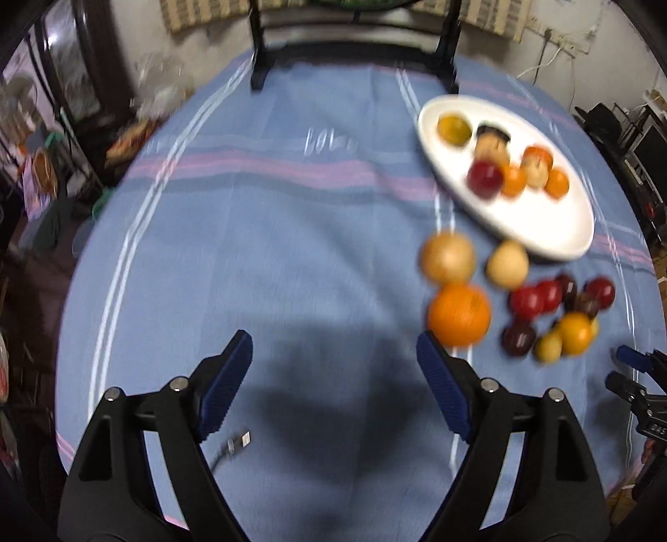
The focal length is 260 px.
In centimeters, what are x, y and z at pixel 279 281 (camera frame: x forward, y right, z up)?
(18.8, -4.0, -1.2)

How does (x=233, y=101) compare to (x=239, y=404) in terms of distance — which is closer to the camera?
(x=239, y=404)

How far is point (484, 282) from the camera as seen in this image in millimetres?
190

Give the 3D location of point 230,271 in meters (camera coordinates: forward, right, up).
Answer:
(0.191, -0.081, -0.006)

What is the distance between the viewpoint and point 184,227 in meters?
0.208

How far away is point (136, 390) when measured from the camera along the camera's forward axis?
0.473ft

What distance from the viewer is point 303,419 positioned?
0.145 meters

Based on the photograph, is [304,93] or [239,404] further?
[304,93]

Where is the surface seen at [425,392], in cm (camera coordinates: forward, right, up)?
(15.0, 6.3, -8.7)

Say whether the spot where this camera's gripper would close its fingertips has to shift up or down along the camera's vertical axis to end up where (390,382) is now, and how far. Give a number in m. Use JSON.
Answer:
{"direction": "down", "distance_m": 0.044}

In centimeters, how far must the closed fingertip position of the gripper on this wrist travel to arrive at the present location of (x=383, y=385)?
6.1

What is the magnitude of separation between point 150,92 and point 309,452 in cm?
150.5

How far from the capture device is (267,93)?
0.321 metres

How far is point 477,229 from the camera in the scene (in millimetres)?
211

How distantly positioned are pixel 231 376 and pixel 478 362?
0.168 meters

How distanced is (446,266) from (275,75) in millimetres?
429

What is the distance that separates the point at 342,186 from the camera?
0.227 meters

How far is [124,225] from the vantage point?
8.08 inches

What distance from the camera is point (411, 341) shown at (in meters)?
0.167

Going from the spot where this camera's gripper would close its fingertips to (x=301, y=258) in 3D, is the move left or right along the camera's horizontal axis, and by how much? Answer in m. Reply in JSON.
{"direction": "left", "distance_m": 0.024}

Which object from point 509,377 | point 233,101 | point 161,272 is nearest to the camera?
point 509,377

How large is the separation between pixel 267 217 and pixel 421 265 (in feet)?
0.434

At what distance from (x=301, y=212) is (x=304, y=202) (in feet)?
0.038

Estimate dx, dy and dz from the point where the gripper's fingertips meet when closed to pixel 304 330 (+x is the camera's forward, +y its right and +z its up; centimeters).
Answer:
(4.1, -1.9, -1.1)

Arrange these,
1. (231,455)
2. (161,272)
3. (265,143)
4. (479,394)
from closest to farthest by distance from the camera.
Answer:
(479,394), (231,455), (161,272), (265,143)

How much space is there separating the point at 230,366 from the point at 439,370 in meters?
0.079

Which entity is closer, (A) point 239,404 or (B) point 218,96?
(A) point 239,404
